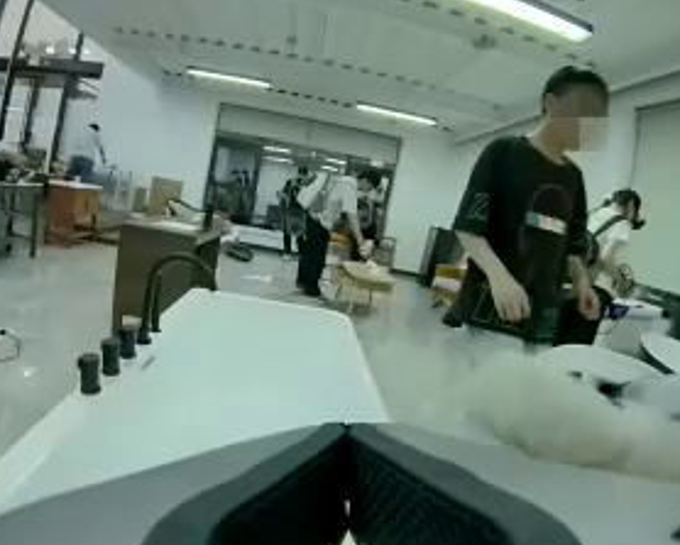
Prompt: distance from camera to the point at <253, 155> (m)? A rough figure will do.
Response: 5.1 m

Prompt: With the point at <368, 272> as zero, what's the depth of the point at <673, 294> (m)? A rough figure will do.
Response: -1.4 m

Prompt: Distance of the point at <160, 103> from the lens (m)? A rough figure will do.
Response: 4.7 m

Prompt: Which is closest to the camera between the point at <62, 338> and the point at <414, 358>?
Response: The point at <62, 338>

